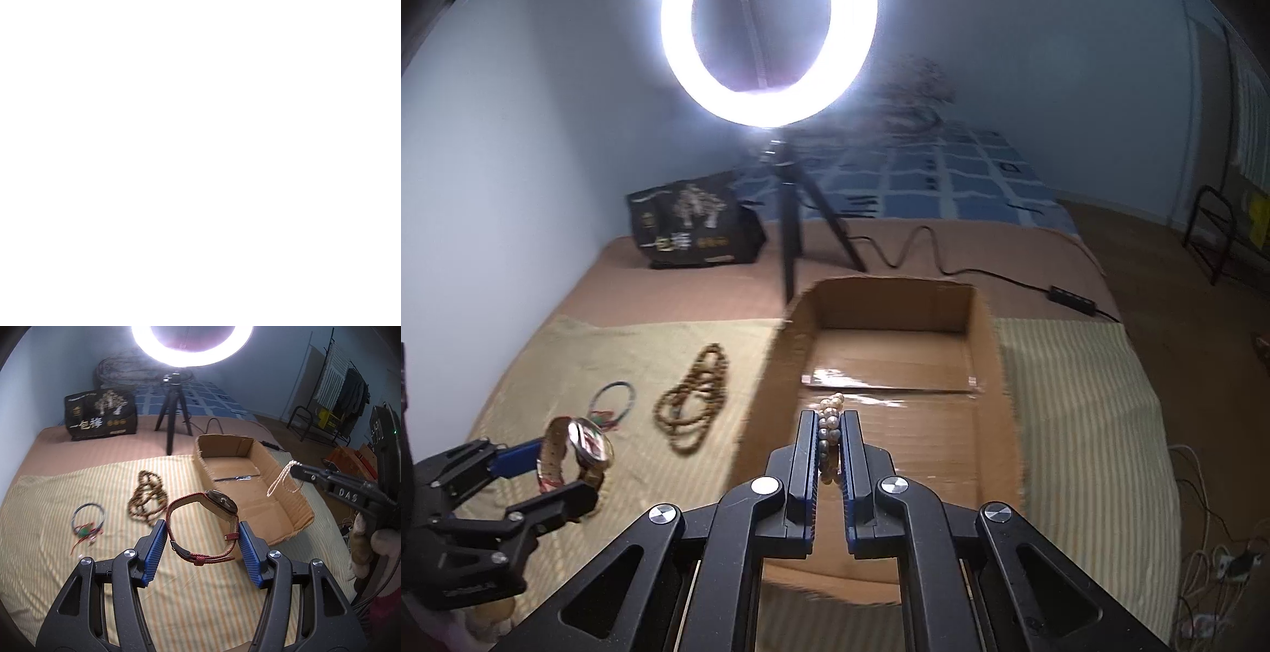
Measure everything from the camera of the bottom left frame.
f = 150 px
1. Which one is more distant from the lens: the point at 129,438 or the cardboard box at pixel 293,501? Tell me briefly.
The point at 129,438 is further.
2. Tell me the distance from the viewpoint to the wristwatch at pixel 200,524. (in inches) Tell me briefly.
Its depth is about 10.1 inches.
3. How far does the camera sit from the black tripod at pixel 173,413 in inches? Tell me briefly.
13.4 inches from the camera.
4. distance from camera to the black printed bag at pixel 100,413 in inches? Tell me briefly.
That's 13.1 inches.
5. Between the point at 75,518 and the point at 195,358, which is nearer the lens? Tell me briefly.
The closer one is the point at 75,518.
